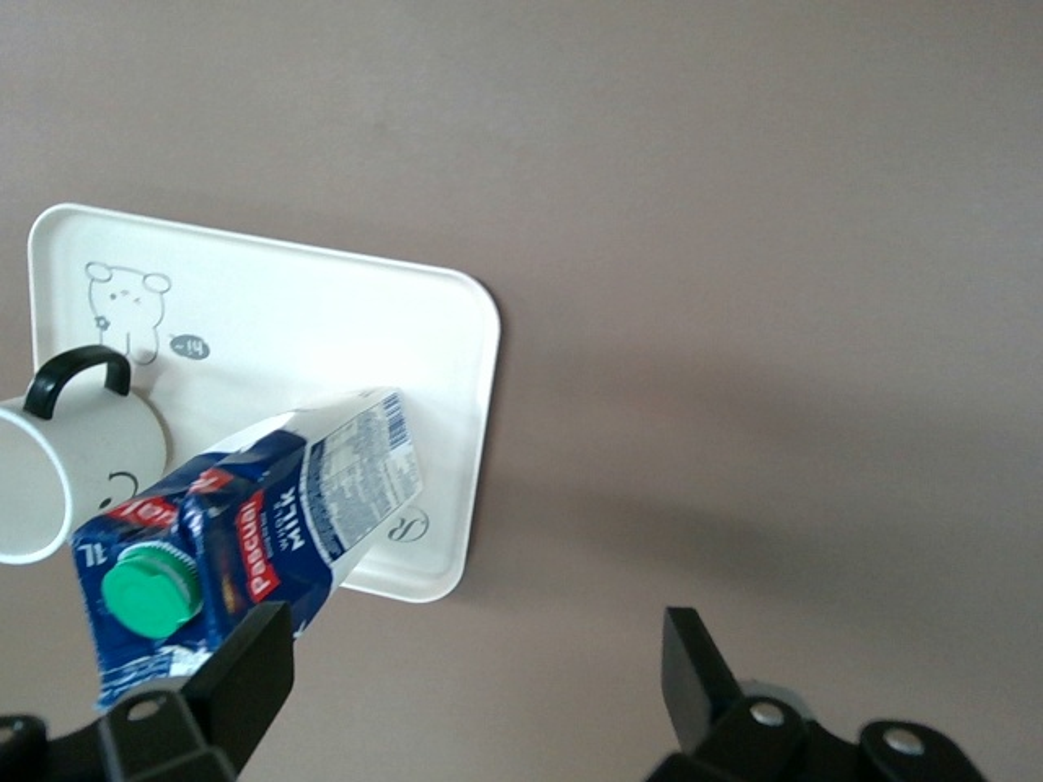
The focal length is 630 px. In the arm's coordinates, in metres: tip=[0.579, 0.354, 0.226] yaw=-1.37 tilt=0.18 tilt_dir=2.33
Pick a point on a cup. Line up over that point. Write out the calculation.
Cup: pixel (82, 452)
Going straight down, the gripper lands at: (560, 413)
Error right in the image ≈ -0.269 m
Error up in the image ≈ -0.012 m
Image right, in the arm's axes = (cos(yaw), sin(yaw)) = (cos(-1.37), sin(-1.37)) = (0.199, -0.980)
Image up, in the arm's axes = (-sin(yaw), cos(yaw)) = (0.980, 0.199)
Move = error right · image right + error up · image up = -0.269 · (0.199, -0.980) + (-0.012) · (0.980, 0.199) = (-0.065, 0.261) m
Target = tip + move = (0.579, 0.354) + (-0.065, 0.261) = (0.514, 0.615) m
Length of the move = √((-0.065)² + 0.261²) = 0.269 m
Already lined up (within 0.02 m)? 0.269 ≥ 0.02, so no
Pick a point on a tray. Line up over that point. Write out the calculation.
Tray: pixel (237, 326)
Going straight down, the gripper lands at: (560, 413)
Error right in the image ≈ -0.207 m
Error up in the image ≈ 0.052 m
Image right, in the arm's axes = (cos(yaw), sin(yaw)) = (cos(-1.37), sin(-1.37)) = (0.199, -0.980)
Image up, in the arm's axes = (-sin(yaw), cos(yaw)) = (0.980, 0.199)
Move = error right · image right + error up · image up = -0.207 · (0.199, -0.980) + 0.052 · (0.980, 0.199) = (0.010, 0.213) m
Target = tip + move = (0.579, 0.354) + (0.010, 0.213) = (0.589, 0.567) m
Length of the move = √(0.010² + 0.213²) = 0.213 m
Already lined up (within 0.02 m)? 0.213 ≥ 0.02, so no
